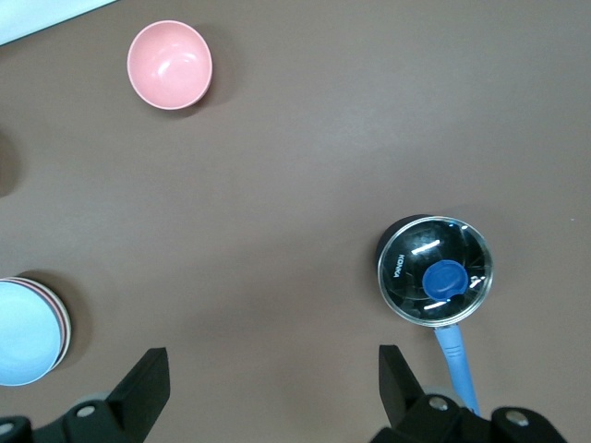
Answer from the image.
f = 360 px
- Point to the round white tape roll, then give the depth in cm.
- This photo doesn't show any round white tape roll.
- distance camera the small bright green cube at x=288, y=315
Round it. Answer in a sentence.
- I don't see any small bright green cube in this image.
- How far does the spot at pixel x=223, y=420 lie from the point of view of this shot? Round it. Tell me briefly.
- About 68 centimetres from the camera.
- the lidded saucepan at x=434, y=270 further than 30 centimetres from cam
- yes
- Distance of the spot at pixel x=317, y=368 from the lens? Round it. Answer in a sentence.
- That's 66 centimetres.
